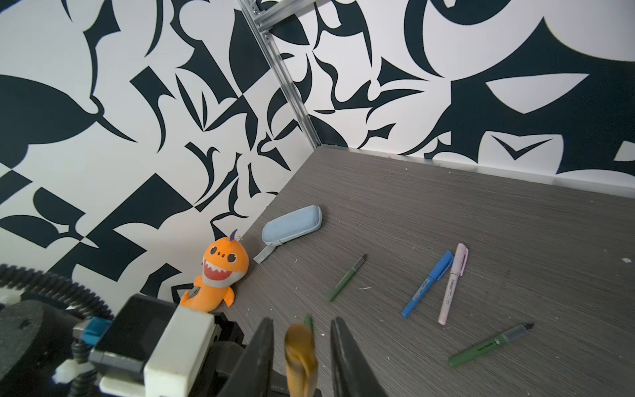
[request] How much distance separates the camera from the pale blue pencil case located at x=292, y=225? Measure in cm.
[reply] 59.9 cm.
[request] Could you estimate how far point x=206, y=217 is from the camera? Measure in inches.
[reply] About 27.9 in.
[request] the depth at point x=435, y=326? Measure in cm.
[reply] It's about 35.8 cm away.
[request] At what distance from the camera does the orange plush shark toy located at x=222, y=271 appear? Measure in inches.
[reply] Depth: 22.1 in.
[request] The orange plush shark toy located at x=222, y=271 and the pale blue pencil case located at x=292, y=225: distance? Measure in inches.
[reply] The distance is about 8.2 in.
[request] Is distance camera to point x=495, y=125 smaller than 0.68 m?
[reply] yes
